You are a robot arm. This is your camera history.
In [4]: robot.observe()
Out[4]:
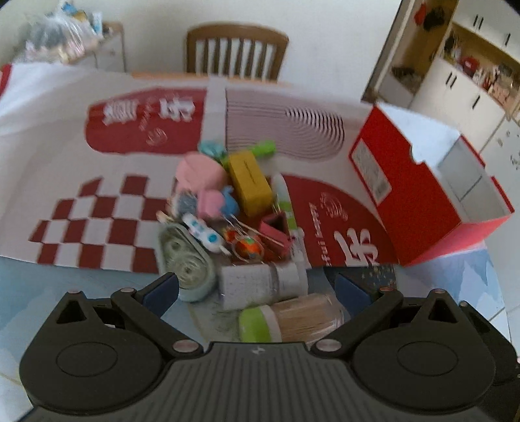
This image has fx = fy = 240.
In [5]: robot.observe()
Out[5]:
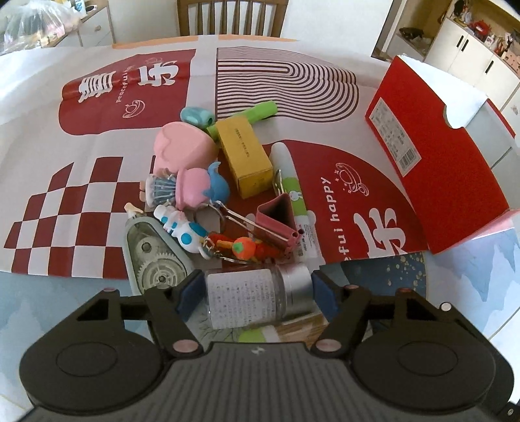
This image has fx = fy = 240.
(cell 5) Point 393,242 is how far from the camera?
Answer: 21.0 cm
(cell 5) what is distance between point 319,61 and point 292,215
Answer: 34.7 cm
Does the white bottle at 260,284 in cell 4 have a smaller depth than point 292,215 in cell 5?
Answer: Nope
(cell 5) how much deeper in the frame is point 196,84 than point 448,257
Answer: 7.1 cm
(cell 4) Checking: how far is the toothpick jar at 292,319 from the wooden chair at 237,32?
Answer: 112.3 cm
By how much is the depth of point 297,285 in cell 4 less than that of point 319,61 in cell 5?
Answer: 15.0 cm
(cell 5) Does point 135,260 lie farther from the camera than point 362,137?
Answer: Nope
